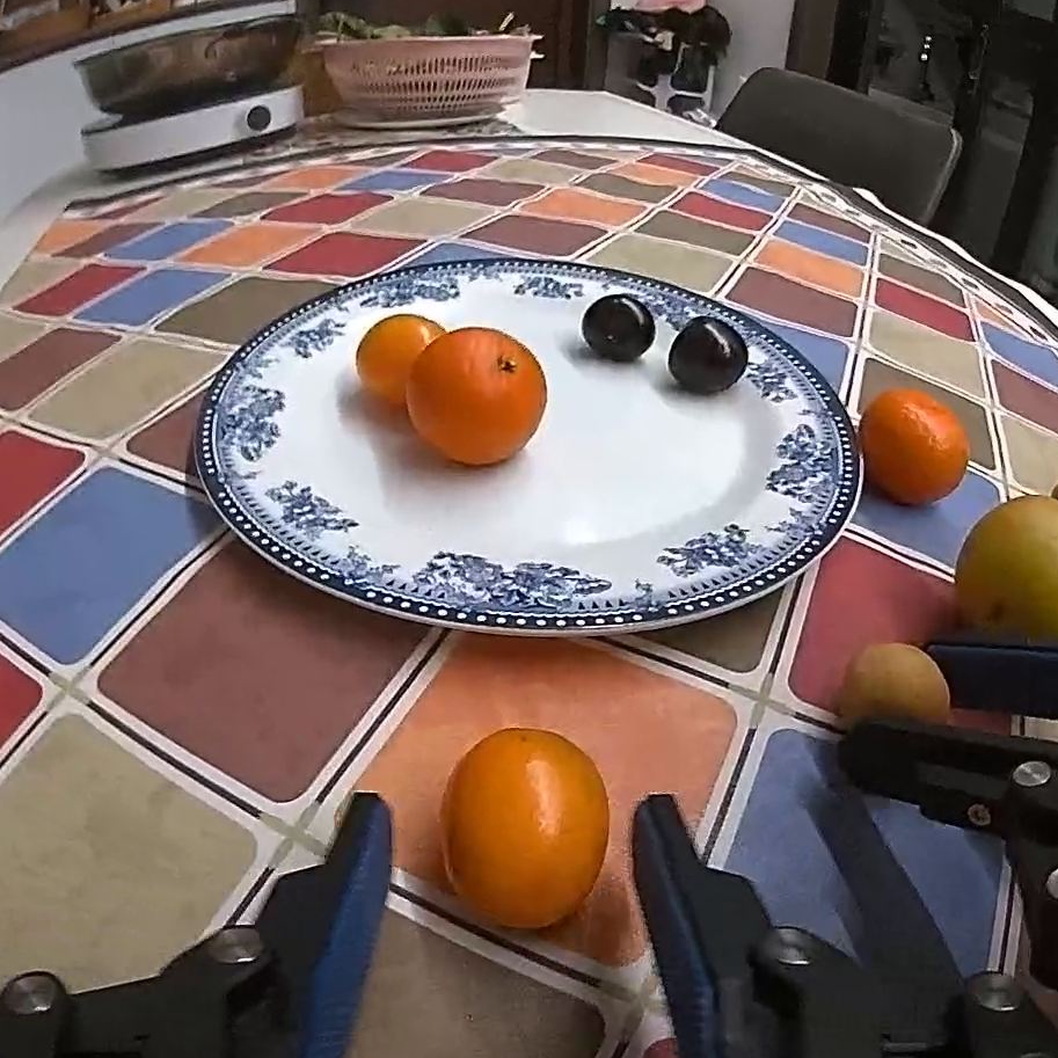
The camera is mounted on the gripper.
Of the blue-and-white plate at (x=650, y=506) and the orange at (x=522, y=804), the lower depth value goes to the orange.
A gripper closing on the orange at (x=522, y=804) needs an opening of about 2.8 cm.
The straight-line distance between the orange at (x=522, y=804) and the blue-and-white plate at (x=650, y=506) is 11.3 cm.
